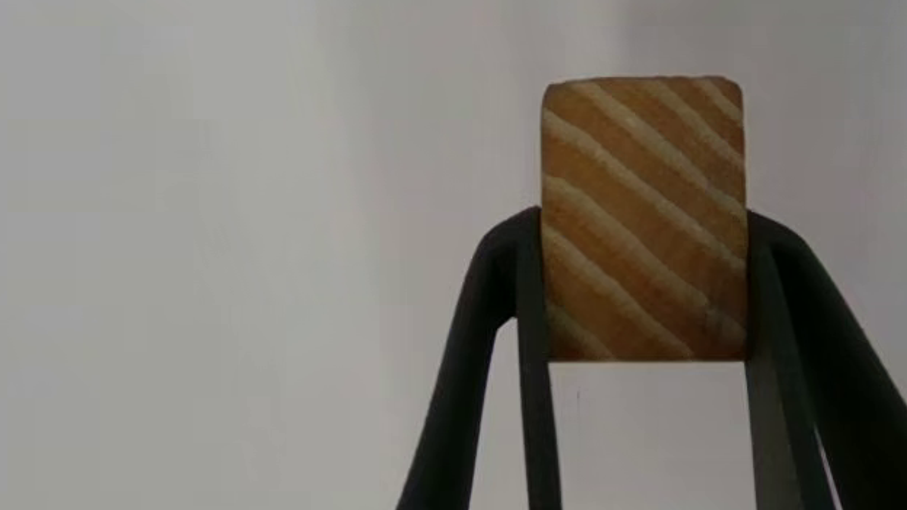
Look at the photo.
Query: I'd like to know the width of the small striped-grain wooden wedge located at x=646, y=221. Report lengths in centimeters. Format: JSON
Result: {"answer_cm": 2.5}
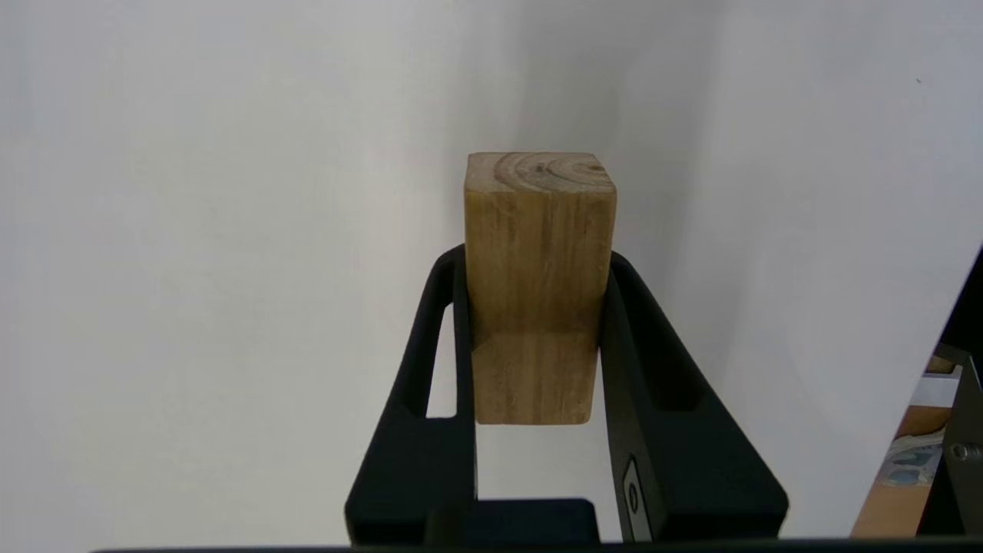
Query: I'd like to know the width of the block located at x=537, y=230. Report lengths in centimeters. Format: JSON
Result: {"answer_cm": 3.0}
